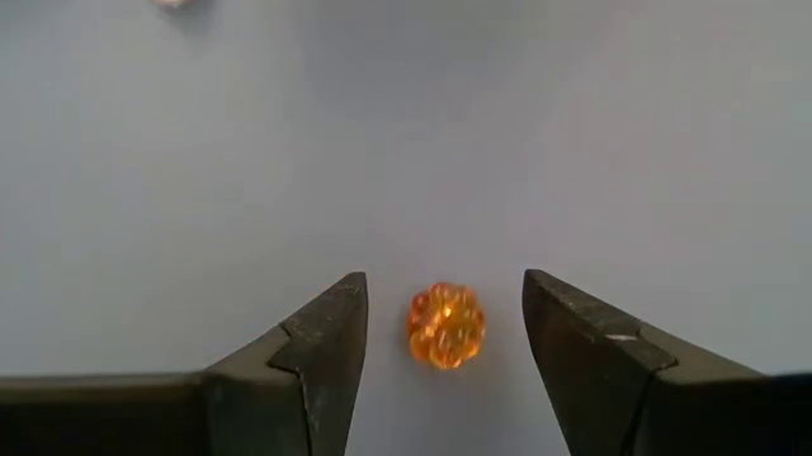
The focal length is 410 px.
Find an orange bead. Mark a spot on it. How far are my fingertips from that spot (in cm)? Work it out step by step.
Where the fingertips would meet: at (440, 297), depth ≈ 10.9 cm
Orange bead: at (447, 317), depth ≈ 12.0 cm
Forward = object depth - fingertip depth = 12.0 - 10.9 = 1.1 cm
Right of the fingertips ≈ 0.3 cm
Down from the fingertips ≈ 0.8 cm
Distance = √(forward² + right² + down²) = √(1.1² + 0.3² + 0.8²) = 1.4 cm
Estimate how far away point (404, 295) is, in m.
0.128
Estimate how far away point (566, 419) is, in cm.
8.3
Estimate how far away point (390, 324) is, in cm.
12.4
